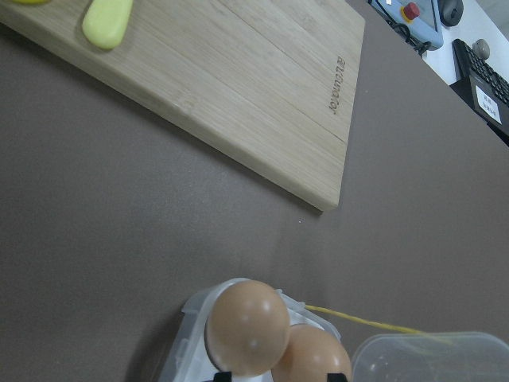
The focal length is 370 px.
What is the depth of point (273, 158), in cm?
27.2
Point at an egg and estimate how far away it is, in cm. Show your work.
Location: (248, 321)
Edges: (205, 328), (289, 328)
Span in the image = 289 - 205 = 84 px
True span: about 4.2 cm
Depth = focal length * true span / span in the image = 370 * 4.2 / 84 = 18.5 cm
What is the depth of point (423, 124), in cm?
45.0
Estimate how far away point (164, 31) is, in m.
0.247
